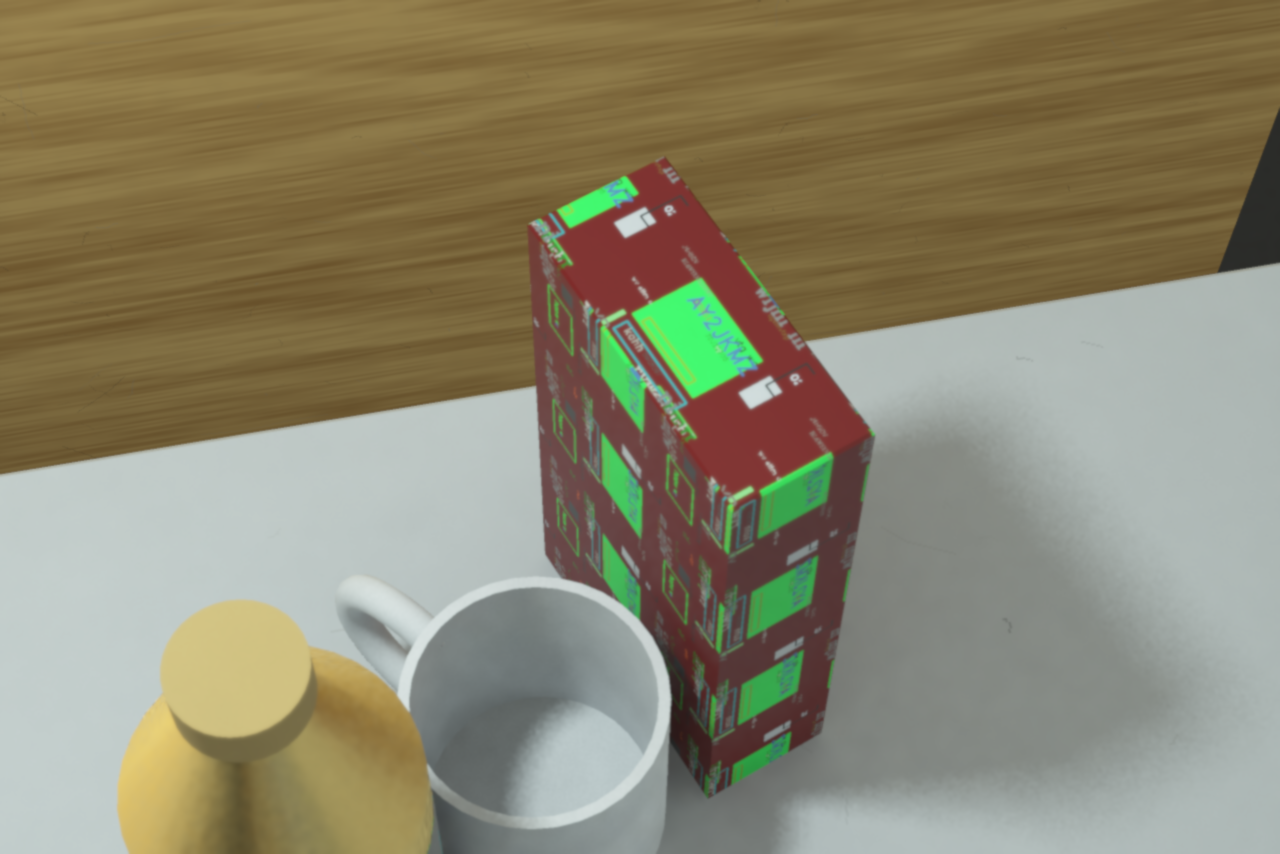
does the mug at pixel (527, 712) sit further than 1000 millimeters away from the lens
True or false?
False
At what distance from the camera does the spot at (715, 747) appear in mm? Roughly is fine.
680 millimeters
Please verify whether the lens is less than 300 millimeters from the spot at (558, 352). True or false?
False
